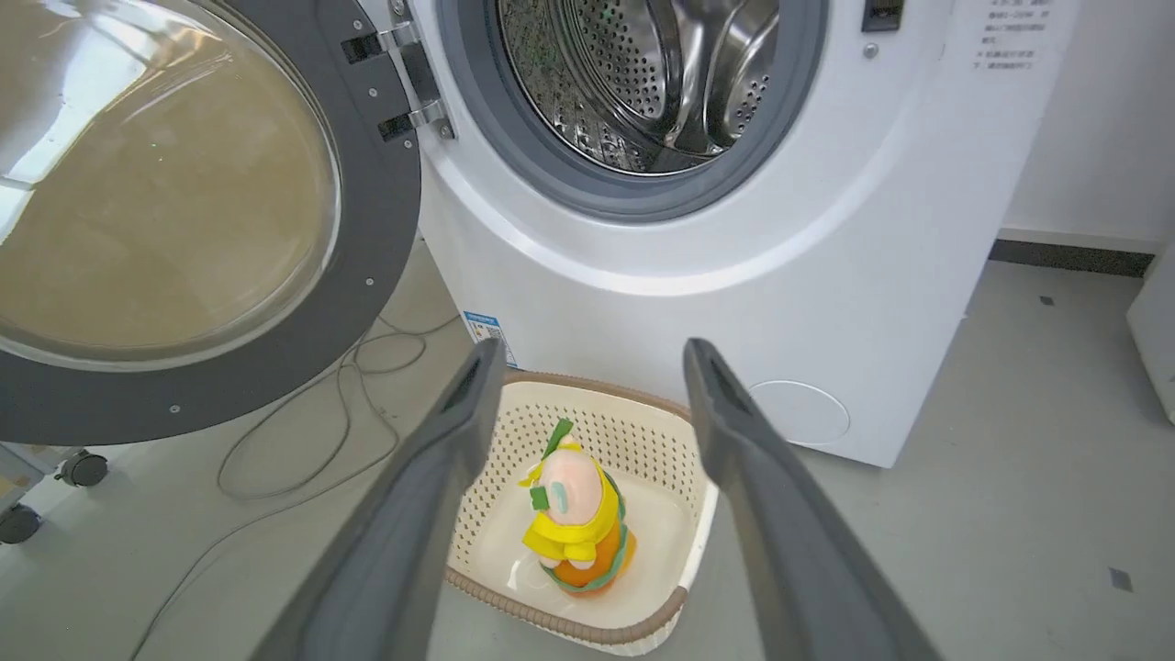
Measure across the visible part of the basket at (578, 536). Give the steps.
True span ≈ 24.4 cm
Opposite edges: (546, 628), (631, 391)
Span in the image = √((631 - 546)² + (628 - 391)²) = 252 px
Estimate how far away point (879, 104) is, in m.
0.306
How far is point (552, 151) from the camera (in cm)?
51.0
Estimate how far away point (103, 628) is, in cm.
55.2
